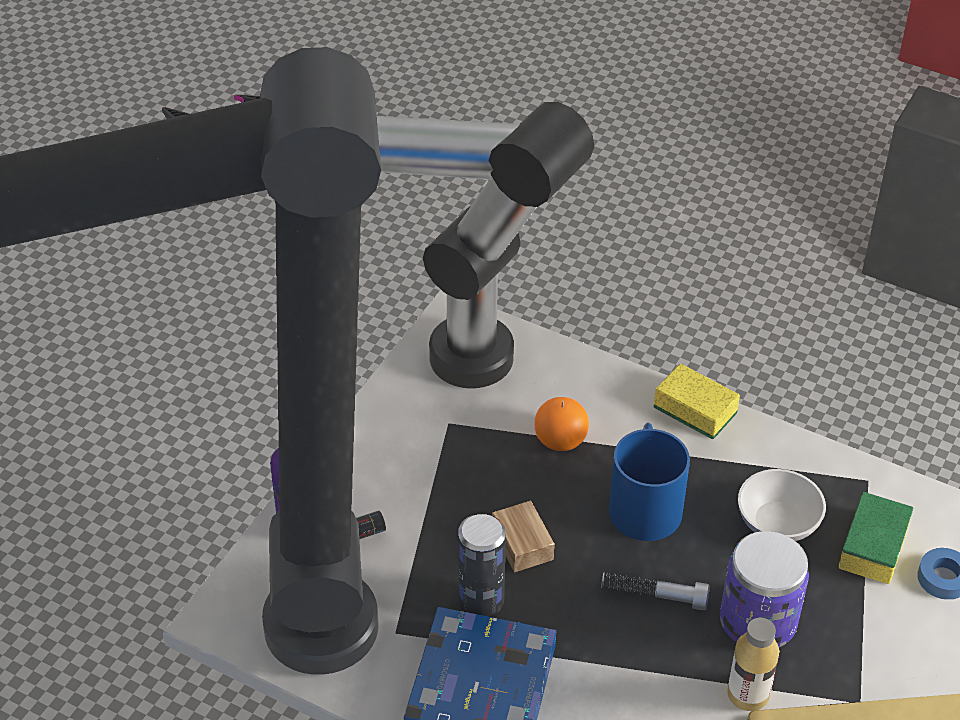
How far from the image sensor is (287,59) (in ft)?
5.02

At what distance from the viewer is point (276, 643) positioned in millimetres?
2001

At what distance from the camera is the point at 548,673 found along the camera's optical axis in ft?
6.60

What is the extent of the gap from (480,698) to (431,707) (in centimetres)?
5.5

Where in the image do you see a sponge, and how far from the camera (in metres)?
(875, 537), 2.102 metres

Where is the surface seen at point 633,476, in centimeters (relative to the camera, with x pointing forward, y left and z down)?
(218.8, -18.8, 14.3)

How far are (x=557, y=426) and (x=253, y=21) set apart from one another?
78.96 inches

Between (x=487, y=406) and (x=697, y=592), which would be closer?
(x=697, y=592)

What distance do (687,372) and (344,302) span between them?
29.90 inches

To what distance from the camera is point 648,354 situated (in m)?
3.24

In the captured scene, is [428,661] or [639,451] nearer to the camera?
[428,661]

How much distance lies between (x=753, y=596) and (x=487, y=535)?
0.30 meters

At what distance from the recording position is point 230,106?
1.52m

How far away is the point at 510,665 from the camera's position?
1.98m

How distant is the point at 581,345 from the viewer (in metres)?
2.37

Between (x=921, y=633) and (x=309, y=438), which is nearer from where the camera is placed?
(x=309, y=438)

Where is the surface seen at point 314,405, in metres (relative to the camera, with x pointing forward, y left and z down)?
(1.724, 0.160, 0.044)

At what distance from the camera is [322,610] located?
1939mm
